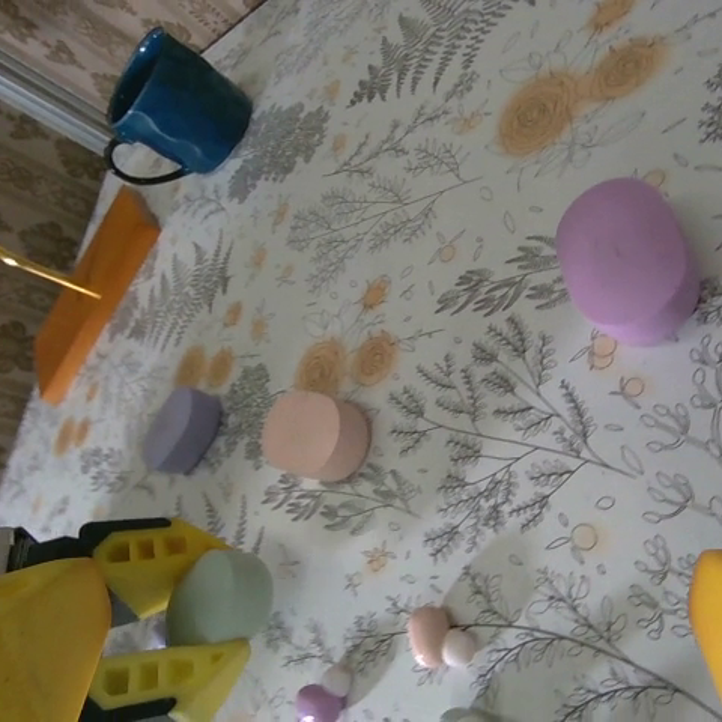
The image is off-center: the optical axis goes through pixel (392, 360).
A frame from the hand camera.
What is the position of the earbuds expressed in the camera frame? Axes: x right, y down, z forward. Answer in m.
(0.014, 0.100, 0.215)
